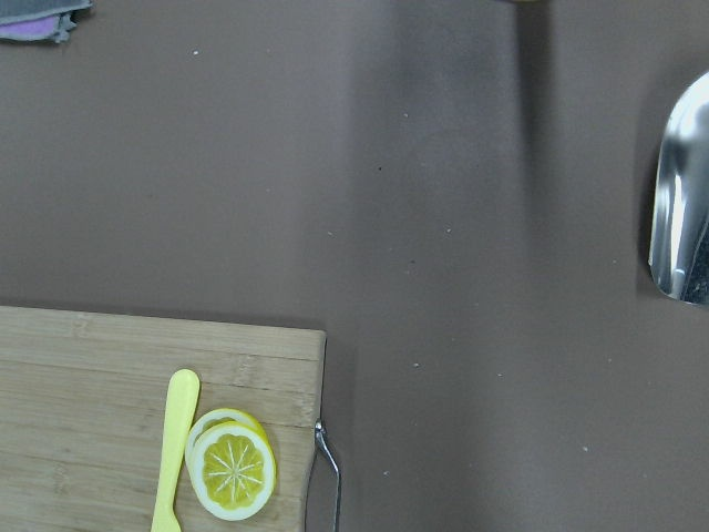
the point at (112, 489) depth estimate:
36.2 centimetres
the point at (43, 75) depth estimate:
44.3 centimetres
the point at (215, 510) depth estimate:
33.2 centimetres
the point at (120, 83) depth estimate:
42.7 centimetres
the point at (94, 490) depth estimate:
36.4 centimetres
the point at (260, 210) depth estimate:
38.9 centimetres
